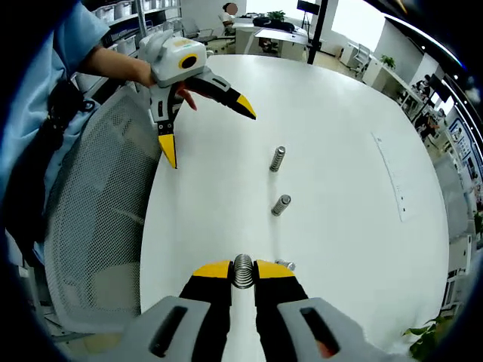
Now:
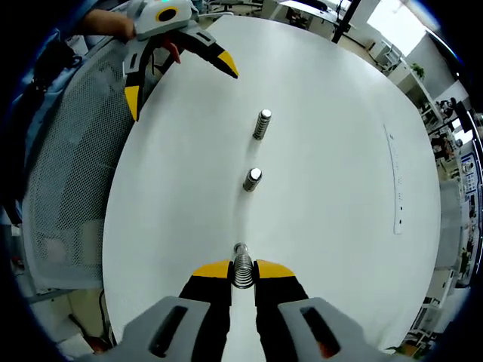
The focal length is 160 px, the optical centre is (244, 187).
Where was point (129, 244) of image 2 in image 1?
[173, 282]
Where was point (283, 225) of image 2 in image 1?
[310, 237]
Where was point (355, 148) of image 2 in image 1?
[352, 160]
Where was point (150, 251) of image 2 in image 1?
hidden
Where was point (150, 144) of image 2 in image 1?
[179, 188]
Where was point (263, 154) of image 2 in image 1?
[281, 183]
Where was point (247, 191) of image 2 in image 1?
[276, 215]
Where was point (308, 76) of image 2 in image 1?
[300, 105]
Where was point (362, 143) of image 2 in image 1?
[357, 153]
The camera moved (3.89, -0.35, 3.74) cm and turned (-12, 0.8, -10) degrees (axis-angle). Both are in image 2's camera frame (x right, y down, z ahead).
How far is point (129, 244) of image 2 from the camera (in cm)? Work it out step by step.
In image 1: (173, 282)
Lens distortion: too large to triangulate
Estimated depth ≈ 18.1 cm
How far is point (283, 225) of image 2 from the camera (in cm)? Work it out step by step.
In image 1: (310, 237)
Lens distortion: too large to triangulate
Estimated depth ≈ 21.1 cm
